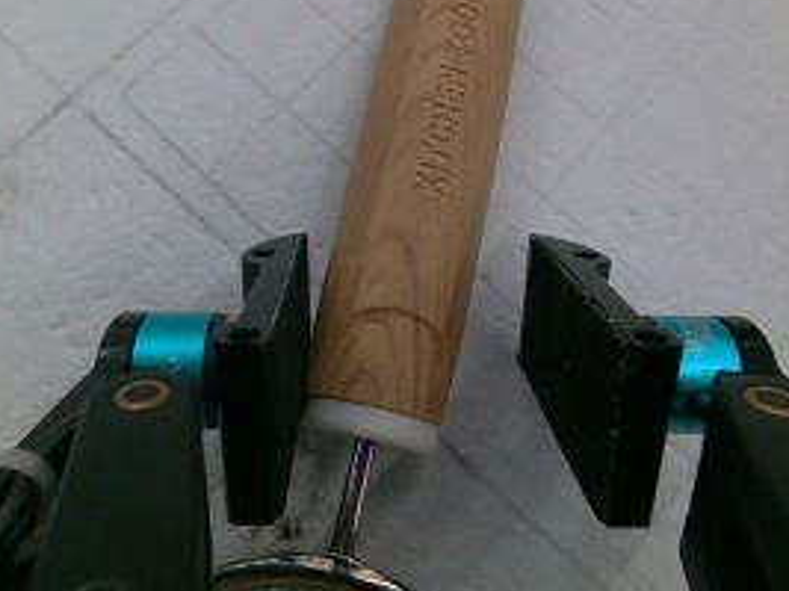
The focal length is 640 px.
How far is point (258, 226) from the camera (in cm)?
11.6
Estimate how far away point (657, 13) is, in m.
0.130
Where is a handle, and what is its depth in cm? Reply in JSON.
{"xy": [391, 326], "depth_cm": 8.0}
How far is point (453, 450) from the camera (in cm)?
10.6
